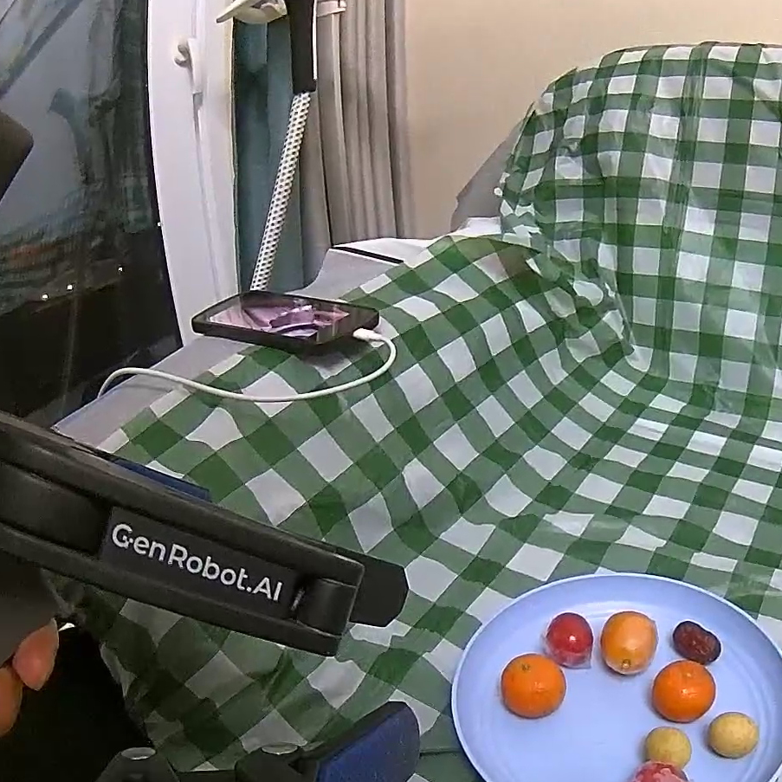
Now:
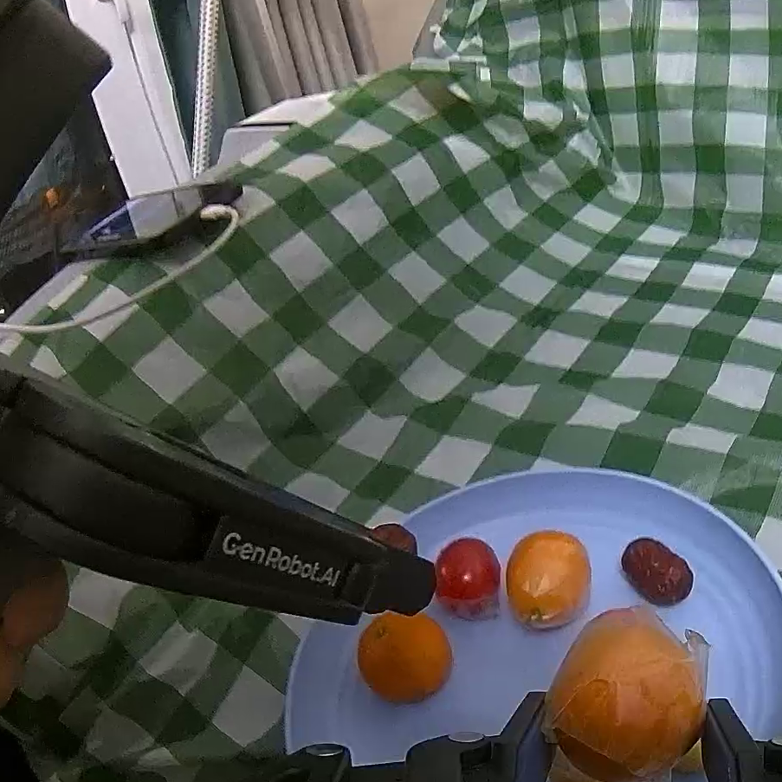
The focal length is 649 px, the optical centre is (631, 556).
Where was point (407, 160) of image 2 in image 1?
[491, 317]
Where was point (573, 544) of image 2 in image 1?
[649, 620]
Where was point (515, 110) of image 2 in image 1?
[569, 286]
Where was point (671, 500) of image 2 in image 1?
[702, 598]
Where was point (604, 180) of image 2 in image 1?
[624, 351]
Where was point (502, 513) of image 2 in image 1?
[583, 600]
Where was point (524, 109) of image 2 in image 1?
[575, 286]
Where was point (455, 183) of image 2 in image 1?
[521, 341]
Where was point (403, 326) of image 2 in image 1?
[486, 455]
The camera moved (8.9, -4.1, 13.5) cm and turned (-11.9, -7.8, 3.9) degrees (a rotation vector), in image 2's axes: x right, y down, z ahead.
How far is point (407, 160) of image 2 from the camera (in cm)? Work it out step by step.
Match in image 1: (491, 317)
Lens distortion: too large to triangulate
Estimated depth ≈ 38.8 cm
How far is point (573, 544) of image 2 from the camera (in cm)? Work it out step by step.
Match in image 1: (649, 620)
Lens distortion: small
With the camera's turn undone = (649, 620) rotated by (11.9, 7.8, -3.9) degrees = (738, 480)
Disparity in x = 738 - 573 = 165 px
Pixels from centre = 738 - 631 = 107 px
Depth = (focal length · move right - pixels from centre · move ahead) / disparity = (649 · 8.9 - 107 · 13.5) / 165 = (5776.1 - 1444.5) / 165 = 4331.6 / 165 = 26.3 cm
